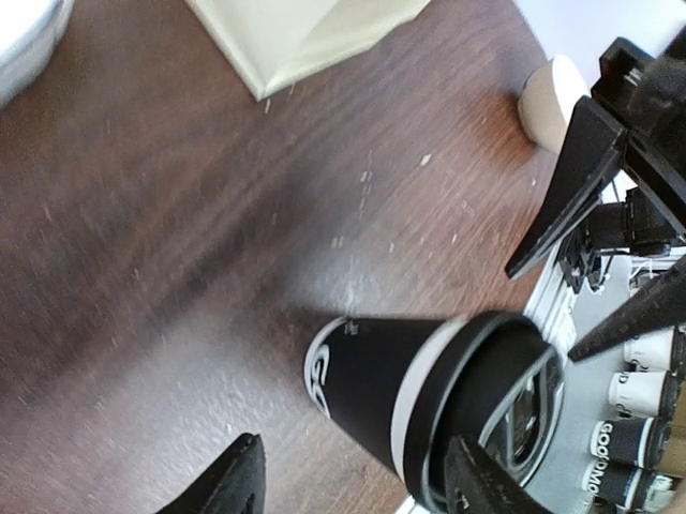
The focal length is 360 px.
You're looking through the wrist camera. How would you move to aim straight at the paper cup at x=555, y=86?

Right 0.191 metres, up 0.131 metres

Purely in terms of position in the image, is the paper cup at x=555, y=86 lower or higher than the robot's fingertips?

Higher

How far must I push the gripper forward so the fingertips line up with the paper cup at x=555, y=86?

~0.265 metres

